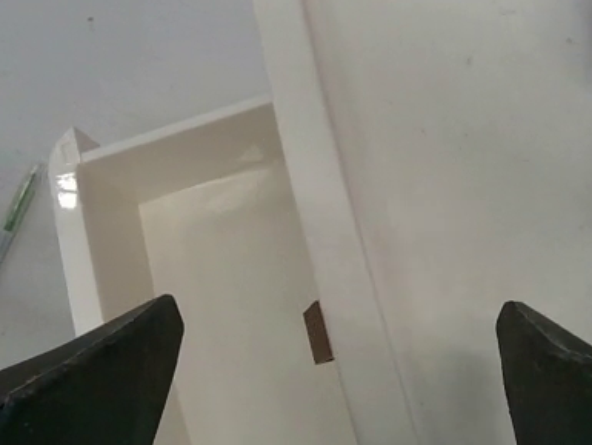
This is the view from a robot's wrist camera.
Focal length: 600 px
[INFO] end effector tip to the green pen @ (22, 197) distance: 37.7cm
